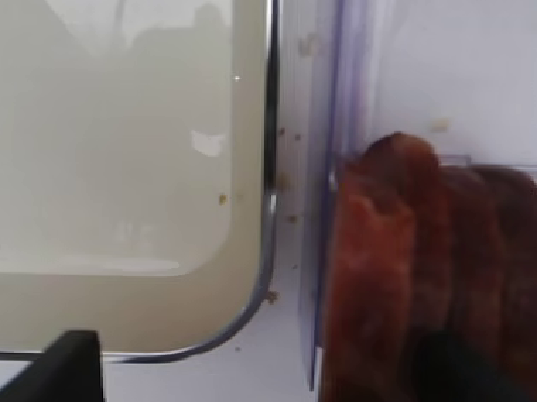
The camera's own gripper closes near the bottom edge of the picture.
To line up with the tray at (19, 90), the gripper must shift left.
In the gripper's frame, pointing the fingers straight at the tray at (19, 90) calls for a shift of 58 millimeters to the left and 36 millimeters up.
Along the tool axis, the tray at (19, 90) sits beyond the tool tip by 67 millimeters.
